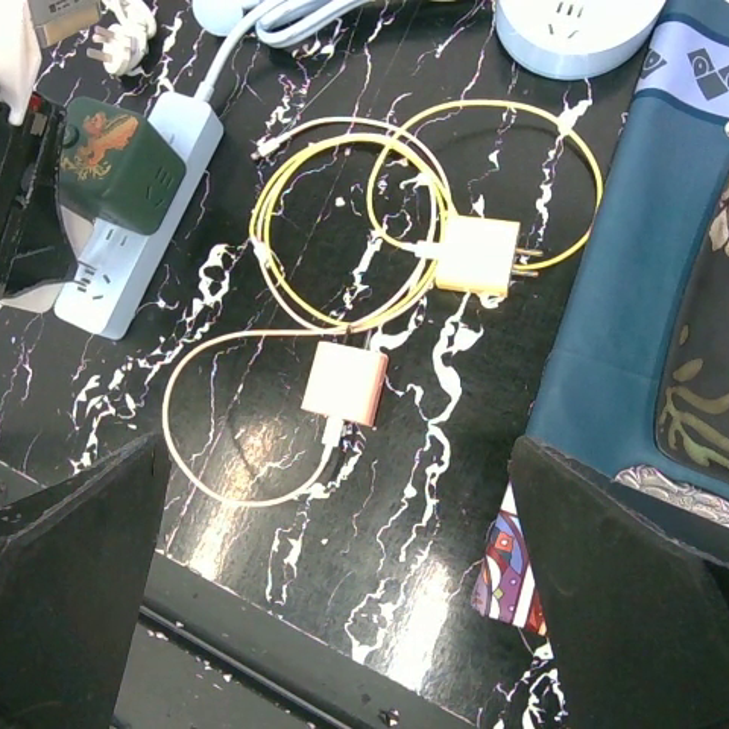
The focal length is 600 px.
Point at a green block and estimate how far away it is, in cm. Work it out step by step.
Position in the image: (114, 152)
Edge pixels: (100, 217), (135, 112)
Span in the image = sqrt((135 - 100)^2 + (217 - 112)^2) = 111 px
Real span ≈ 6.4 cm
Distance from the camera = focal length * real span / span in the image = 600 * 6.4 / 111 = 34.6 cm
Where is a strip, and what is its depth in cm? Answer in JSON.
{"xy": [134, 251], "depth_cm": 39.1}
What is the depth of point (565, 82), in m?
0.377
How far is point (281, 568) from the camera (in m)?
0.361
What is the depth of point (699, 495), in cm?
31.3
